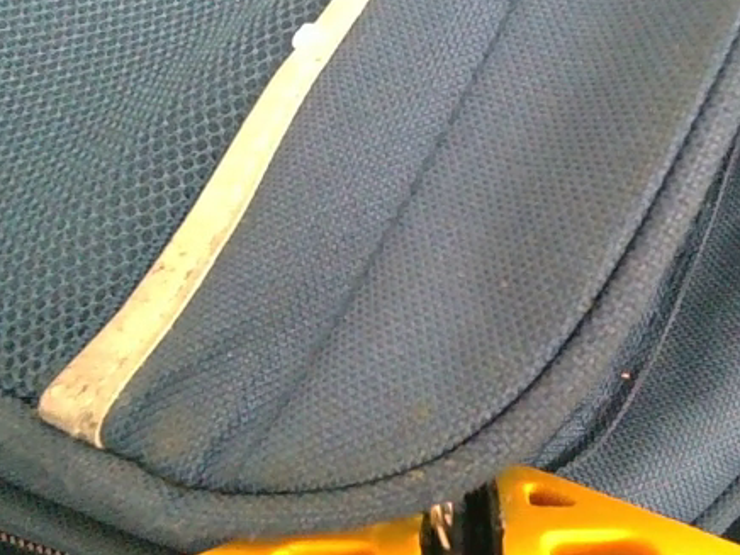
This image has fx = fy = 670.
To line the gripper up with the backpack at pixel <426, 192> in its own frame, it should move 5 mm left and 44 mm up.
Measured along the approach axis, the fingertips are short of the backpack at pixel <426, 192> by 8 mm.
